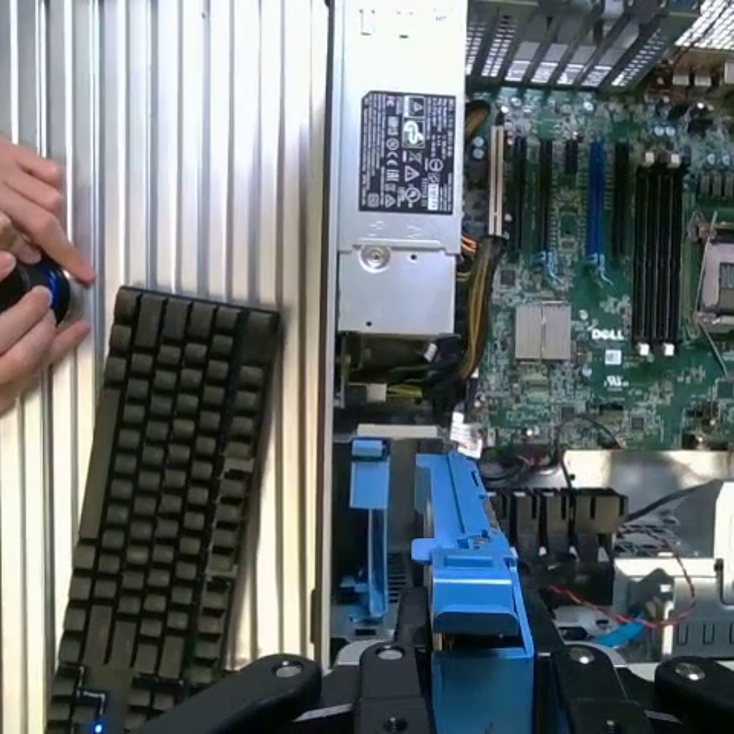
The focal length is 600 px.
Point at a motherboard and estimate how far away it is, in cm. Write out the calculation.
Position in the image: (662, 289)
Edges: (647, 449), (650, 94)
Apparent span = √((650 - 647)² + (449 - 94)²) = 355 px
Actual span ≈ 28.8 cm
Distance = focal length × actual span / apparent span = 600 × 28.8 / 355 = 48.7 cm
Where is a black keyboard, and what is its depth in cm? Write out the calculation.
Position in the image: (173, 474)
Edges: (82, 509), (244, 535)
Apparent span = √((244 - 82)² + (535 - 509)²) = 164 px
Actual span ≈ 12.3 cm
Distance = focal length × actual span / apparent span = 600 × 12.3 / 164 = 45.0 cm
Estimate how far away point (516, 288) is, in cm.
47.9
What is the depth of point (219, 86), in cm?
47.7
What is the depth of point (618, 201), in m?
0.478
